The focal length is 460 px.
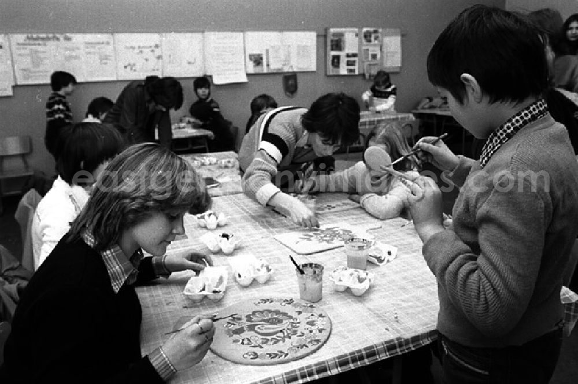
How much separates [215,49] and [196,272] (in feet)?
18.6

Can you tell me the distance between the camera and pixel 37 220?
2018 mm

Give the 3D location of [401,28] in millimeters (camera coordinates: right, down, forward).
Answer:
(2025, -2946, 8266)

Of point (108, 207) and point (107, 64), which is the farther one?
point (107, 64)

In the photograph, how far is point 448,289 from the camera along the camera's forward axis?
1.07m

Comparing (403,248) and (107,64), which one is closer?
(403,248)

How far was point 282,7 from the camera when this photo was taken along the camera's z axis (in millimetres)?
7191

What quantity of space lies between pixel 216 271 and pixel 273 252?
0.35 meters

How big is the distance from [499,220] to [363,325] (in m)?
0.63

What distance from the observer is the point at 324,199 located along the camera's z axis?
9.32 feet

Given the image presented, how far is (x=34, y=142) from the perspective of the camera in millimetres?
6125

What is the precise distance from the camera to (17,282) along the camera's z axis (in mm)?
1808

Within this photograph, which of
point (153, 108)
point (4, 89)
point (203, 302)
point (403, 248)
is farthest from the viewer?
point (4, 89)

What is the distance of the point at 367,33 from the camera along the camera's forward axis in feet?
26.2

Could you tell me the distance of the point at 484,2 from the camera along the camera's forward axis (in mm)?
9086

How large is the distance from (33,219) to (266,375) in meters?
1.46

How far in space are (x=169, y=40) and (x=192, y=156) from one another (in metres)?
3.06

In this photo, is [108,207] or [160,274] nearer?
[108,207]

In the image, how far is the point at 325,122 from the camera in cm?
239

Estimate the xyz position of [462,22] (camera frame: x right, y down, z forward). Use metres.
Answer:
(0.38, -0.38, 1.01)

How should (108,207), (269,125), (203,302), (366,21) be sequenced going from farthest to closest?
(366,21) → (269,125) → (203,302) → (108,207)

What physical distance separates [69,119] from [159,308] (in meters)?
4.71

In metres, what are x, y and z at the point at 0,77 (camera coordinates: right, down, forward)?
(-3.60, -1.43, 5.71)
